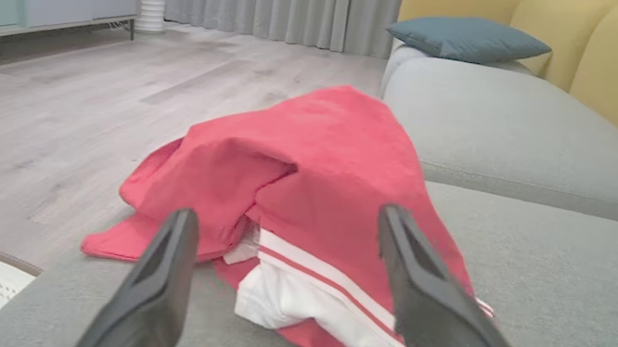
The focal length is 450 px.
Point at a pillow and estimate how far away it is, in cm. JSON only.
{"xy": [468, 39], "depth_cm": 168.9}
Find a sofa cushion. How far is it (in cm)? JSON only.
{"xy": [509, 139], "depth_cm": 78.0}
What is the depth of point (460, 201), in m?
0.499
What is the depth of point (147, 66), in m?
2.427
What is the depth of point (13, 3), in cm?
205.1
